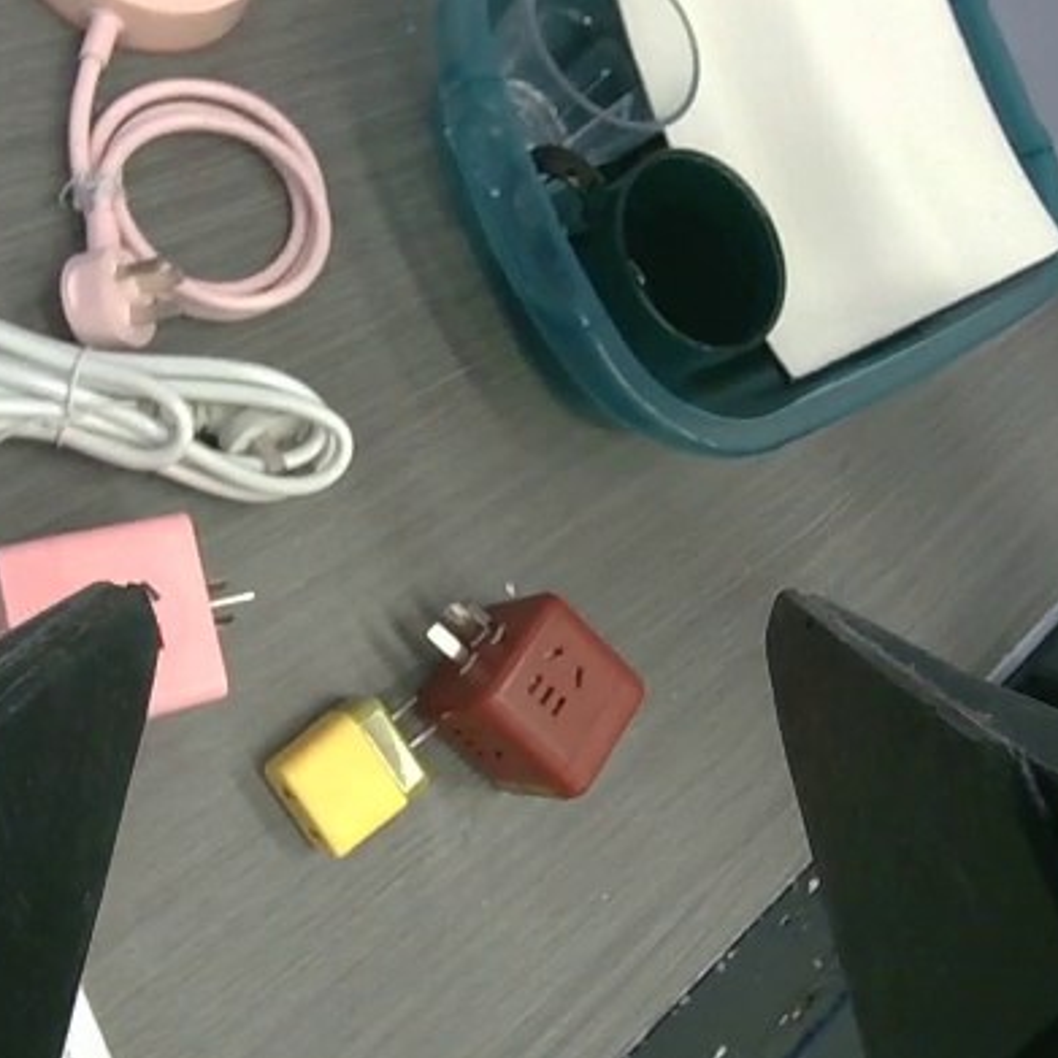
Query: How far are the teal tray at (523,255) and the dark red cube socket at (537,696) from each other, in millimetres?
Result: Approximately 165 millimetres
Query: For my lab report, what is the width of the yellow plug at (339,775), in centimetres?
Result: Approximately 4.7 centimetres
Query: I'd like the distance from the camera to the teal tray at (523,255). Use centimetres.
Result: Approximately 40.6 centimetres
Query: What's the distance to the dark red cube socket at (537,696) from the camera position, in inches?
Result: Approximately 15.1 inches
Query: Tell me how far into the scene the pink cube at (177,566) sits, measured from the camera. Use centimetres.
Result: Approximately 32.9 centimetres
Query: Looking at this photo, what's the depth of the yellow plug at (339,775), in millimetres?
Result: Approximately 374 millimetres
